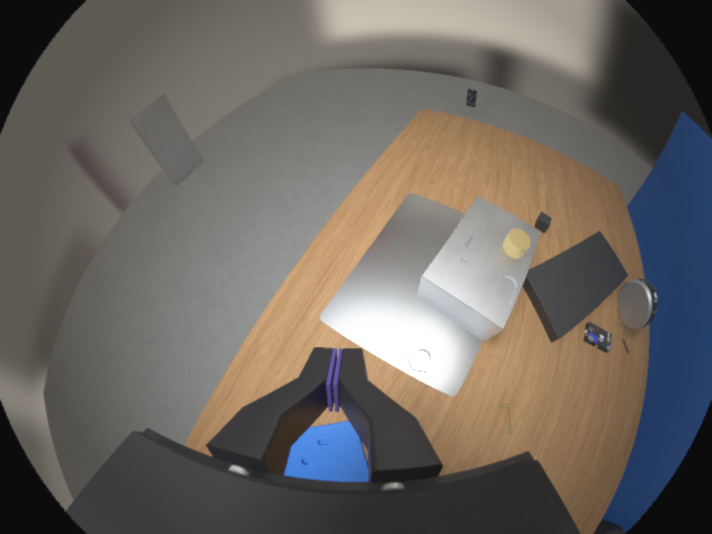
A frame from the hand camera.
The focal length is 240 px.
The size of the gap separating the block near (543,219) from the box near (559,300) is 2.0 inches.
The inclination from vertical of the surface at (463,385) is 86 degrees.
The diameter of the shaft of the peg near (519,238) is 1.3 inches.
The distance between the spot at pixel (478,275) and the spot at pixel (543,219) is 8.5 inches.
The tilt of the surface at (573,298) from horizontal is 0 degrees.
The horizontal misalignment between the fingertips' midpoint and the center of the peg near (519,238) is 9.4 inches.
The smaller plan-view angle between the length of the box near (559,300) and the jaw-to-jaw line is 17 degrees.
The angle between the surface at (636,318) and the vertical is 0 degrees.
